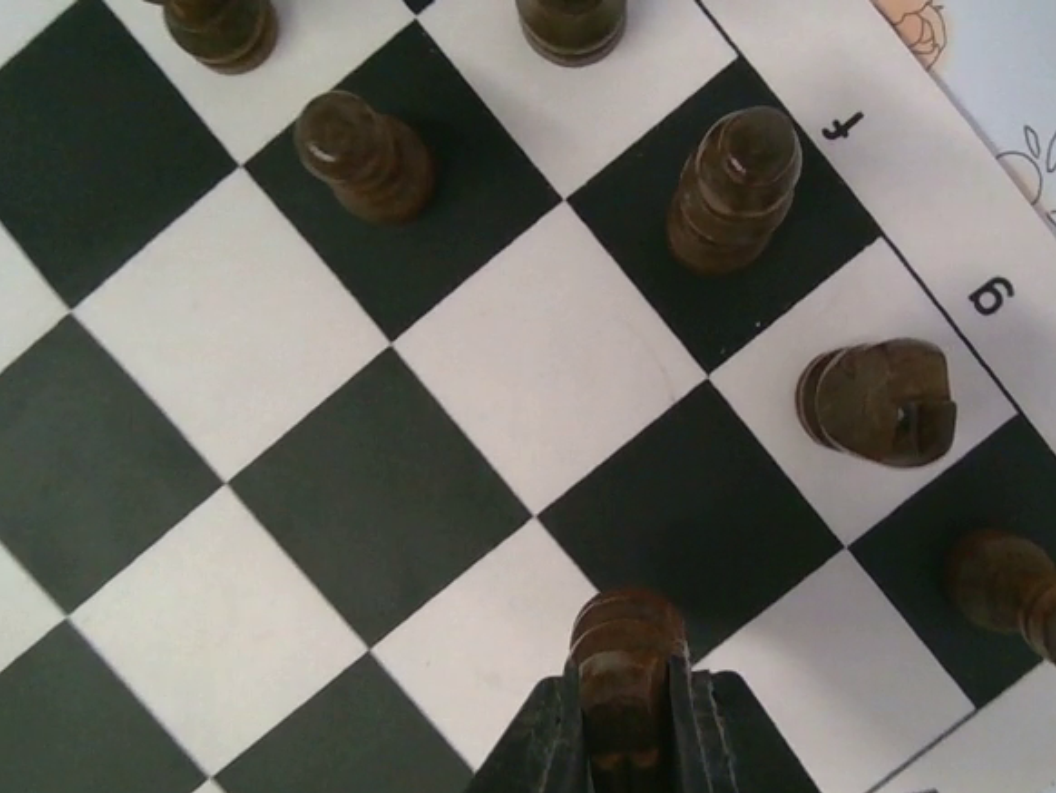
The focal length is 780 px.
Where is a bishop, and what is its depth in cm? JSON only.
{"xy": [735, 180], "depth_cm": 8.8}
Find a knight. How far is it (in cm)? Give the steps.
Pixel: (875, 401)
Endpoints: (875, 343), (875, 461)
Span in the image = 461 - 343 = 118 px
Real span ~ 1.5 cm
Distance = focal length * real span / span in the image = 780 * 1.5 / 118 = 9.9 cm
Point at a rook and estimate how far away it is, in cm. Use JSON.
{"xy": [1044, 601], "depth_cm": 10.5}
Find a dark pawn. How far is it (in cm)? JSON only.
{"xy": [630, 643], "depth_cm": 9.7}
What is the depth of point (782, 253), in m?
0.13
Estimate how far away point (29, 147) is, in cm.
12.6
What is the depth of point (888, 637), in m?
0.13
